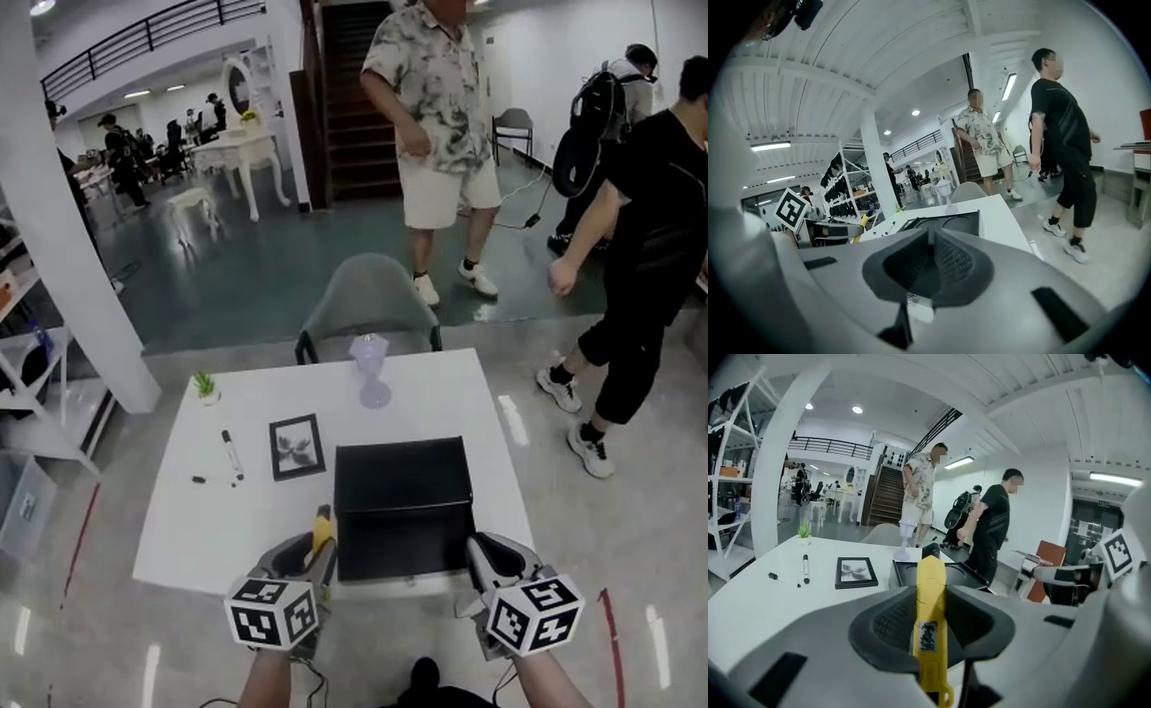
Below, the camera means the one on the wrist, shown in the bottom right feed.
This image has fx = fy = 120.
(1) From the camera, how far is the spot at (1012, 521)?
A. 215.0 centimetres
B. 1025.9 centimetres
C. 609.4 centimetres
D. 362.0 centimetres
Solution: A.
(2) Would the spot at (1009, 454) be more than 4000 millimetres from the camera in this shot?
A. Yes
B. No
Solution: B.
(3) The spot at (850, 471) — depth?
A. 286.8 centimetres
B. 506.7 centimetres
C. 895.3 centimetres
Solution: A.
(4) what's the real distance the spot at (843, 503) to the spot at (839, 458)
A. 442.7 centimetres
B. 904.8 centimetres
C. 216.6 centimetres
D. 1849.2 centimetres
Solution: A.
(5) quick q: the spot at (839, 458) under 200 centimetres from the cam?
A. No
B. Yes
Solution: A.
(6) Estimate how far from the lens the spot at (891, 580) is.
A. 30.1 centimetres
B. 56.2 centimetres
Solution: A.
